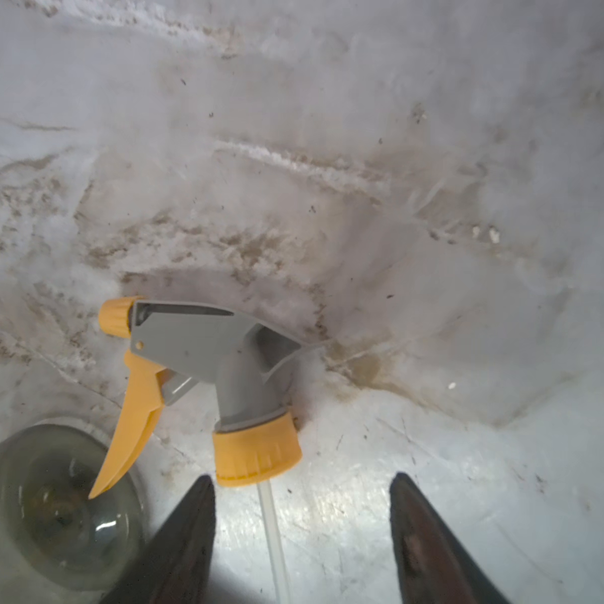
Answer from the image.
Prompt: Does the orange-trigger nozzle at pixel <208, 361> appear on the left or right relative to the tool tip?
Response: left

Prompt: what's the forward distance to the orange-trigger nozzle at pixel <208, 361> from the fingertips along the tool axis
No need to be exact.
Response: roughly 0.04 m

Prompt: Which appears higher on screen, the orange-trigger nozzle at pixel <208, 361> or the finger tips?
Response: the orange-trigger nozzle at pixel <208, 361>

